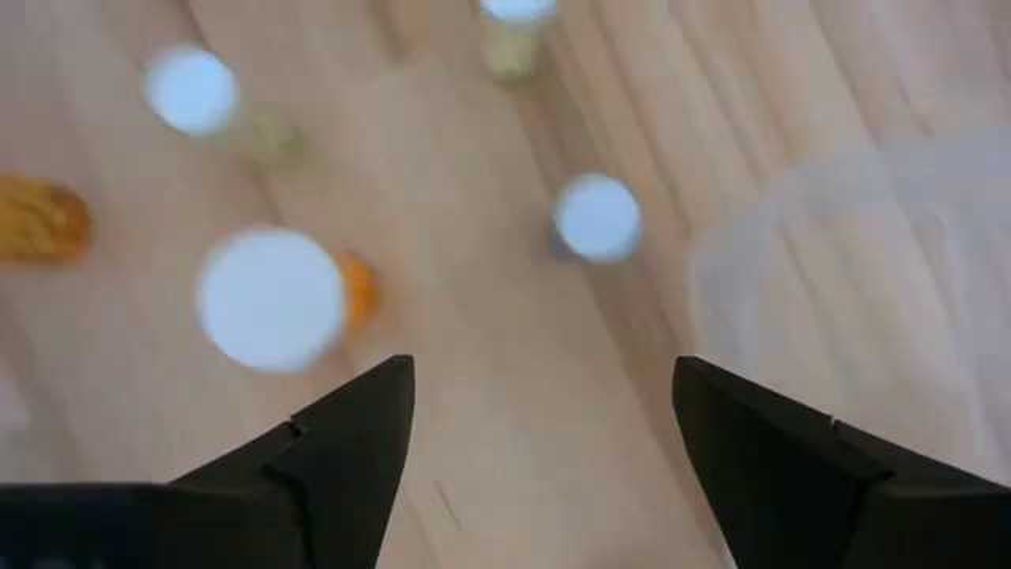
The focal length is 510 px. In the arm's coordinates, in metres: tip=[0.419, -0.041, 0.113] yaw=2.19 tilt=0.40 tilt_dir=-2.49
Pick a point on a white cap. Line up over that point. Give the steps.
White cap: pixel (272, 305)
Going straight down, the gripper lands at: (532, 338)
Gap right in the image ≈ -0.083 m
Gap up in the image ≈ 0.014 m
Image right, in the arm's axes = (cos(yaw), sin(yaw)) = (cos(2.19), sin(2.19)) = (-0.580, 0.814)
Image up, in the arm's axes = (-sin(yaw), cos(yaw)) = (-0.814, -0.580)
Move = gap right × image right + gap up × image up = -0.083 × (-0.580, 0.814) + 0.014 × (-0.814, -0.580) = (0.037, -0.076) m
New position = tip + move = (0.419, -0.041) + (0.037, -0.076) = (0.456, -0.117) m
Distance to move = √(0.037² + (-0.076)²) = 0.085 m
Lined up already (within 0.02 m)? 0.085 ≥ 0.02, so no
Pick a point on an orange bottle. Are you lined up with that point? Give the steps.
Orange bottle: pixel (43, 212)
Going straight down, the gripper lands at: (532, 338)
Gap right in the image ≈ -0.196 m
Gap up in the image ≈ 0.051 m
Image right, in the arm's axes = (cos(yaw), sin(yaw)) = (cos(2.19), sin(2.19)) = (-0.580, 0.814)
Image up, in the arm's axes = (-sin(yaw), cos(yaw)) = (-0.814, -0.580)
Move = gap right × image right + gap up × image up = -0.196 × (-0.580, 0.814) + 0.051 × (-0.814, -0.580) = (0.072, -0.189) m
New position = tip + move = (0.419, -0.041) + (0.072, -0.189) = (0.491, -0.230) m
Distance to move = √(0.072² + (-0.189)²) = 0.202 m
Lined up (within 0.02 m)? 0.202 ≥ 0.02, so no
